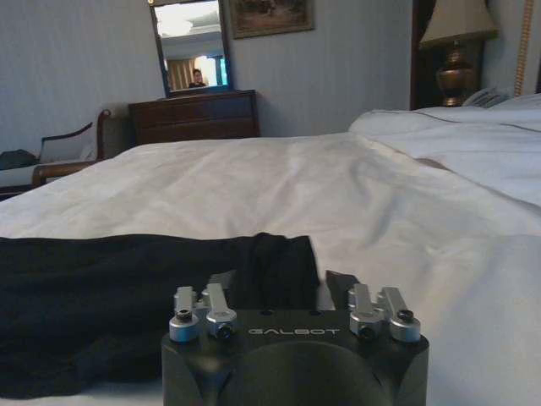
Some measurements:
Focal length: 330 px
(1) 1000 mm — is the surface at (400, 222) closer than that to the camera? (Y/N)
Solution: Y
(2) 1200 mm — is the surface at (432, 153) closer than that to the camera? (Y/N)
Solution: Y
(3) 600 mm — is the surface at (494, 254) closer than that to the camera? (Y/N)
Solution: Y
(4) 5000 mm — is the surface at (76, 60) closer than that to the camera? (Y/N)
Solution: Y
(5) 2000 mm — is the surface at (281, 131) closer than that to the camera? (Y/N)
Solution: N
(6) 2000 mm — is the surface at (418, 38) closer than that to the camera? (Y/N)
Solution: N
